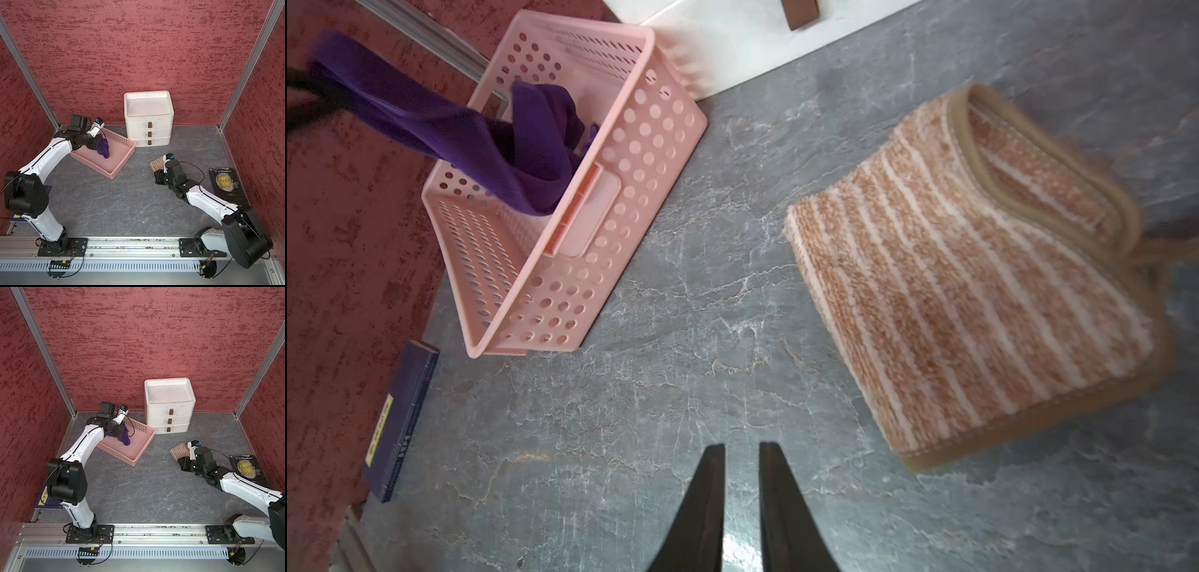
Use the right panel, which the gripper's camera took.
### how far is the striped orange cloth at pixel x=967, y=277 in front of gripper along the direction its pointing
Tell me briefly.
Around 70 millimeters forward.

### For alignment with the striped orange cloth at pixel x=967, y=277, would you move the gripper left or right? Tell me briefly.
Pretty sure it's right.

